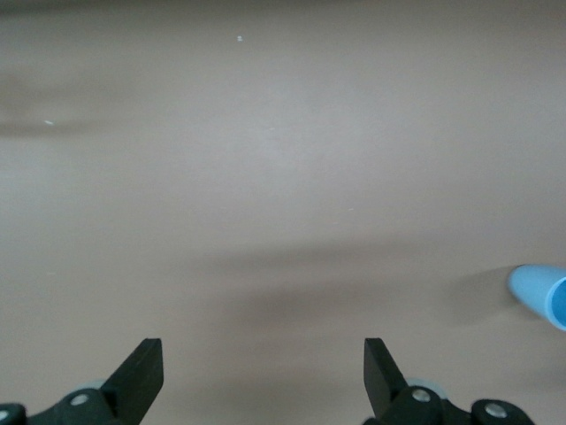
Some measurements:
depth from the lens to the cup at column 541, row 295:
46.2 cm
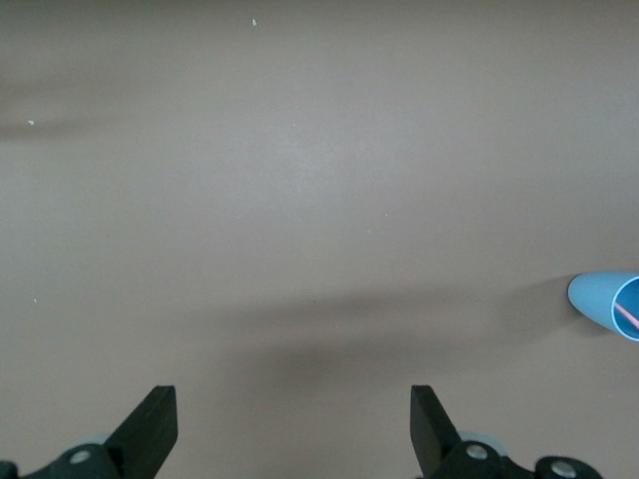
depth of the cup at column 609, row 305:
46.1 cm
